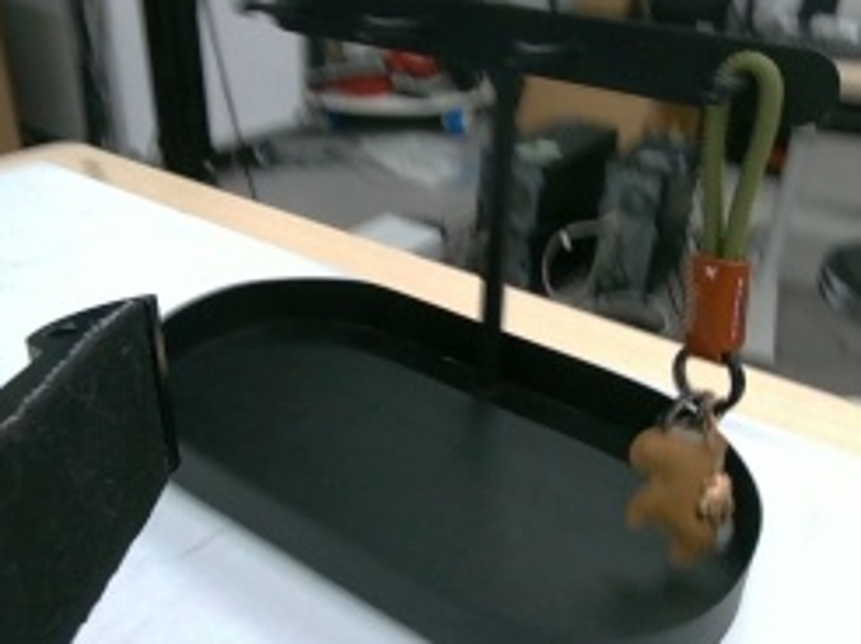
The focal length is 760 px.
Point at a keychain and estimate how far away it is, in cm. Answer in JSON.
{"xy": [680, 502], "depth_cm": 27.9}
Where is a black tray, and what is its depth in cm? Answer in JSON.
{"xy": [439, 477], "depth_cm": 33.5}
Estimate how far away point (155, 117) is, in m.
1.431
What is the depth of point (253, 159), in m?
2.521
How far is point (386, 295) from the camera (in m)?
0.423
